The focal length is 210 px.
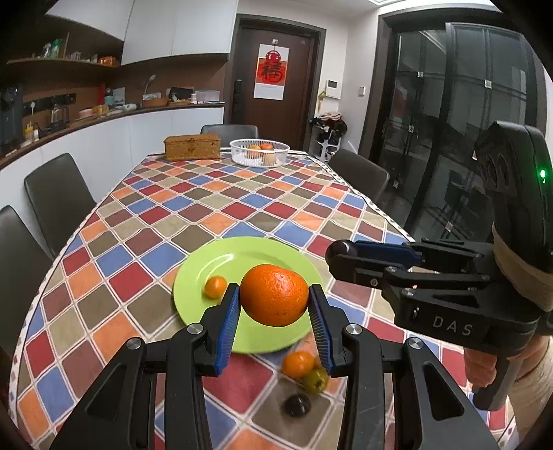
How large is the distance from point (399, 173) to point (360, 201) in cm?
122.4

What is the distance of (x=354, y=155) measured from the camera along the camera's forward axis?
821 mm

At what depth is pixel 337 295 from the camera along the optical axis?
32.3 cm

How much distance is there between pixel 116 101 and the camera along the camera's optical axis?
1.40 m

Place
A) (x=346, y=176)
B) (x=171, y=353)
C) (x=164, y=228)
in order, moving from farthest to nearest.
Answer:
(x=346, y=176) > (x=164, y=228) > (x=171, y=353)

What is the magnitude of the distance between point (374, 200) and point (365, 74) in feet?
5.62

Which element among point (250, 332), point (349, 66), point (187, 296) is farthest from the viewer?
point (349, 66)

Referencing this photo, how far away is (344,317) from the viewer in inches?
3.50

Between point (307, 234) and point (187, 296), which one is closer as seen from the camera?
point (187, 296)

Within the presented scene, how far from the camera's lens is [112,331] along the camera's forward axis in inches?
8.20

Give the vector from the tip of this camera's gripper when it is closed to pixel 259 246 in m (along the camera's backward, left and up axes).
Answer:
(-0.249, 0.026, 0.014)

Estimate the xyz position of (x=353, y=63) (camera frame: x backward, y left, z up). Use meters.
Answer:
(-1.585, -0.839, 1.819)

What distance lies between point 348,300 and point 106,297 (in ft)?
1.28

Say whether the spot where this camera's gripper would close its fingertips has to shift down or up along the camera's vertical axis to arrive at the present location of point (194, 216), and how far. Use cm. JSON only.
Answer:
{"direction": "up", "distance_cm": 7.9}

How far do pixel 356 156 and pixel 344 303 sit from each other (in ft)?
2.29

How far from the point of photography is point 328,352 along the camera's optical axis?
0.236 feet

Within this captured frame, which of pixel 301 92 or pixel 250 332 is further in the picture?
pixel 301 92

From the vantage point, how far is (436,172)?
1093mm

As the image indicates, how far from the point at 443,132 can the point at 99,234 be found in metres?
1.80

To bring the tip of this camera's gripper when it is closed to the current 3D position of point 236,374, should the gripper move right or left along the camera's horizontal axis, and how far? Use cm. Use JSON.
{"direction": "left", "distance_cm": 4.3}

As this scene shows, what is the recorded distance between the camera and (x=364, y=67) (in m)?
1.45

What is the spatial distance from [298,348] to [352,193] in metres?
0.60

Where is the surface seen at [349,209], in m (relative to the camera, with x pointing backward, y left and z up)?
(-0.598, -0.224, 0.076)

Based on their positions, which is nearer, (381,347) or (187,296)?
(381,347)

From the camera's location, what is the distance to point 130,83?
52.94 inches

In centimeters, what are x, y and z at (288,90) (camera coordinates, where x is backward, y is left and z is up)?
(-200.2, -16.1, 164.0)

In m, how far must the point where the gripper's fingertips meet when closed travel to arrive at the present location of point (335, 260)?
0.05
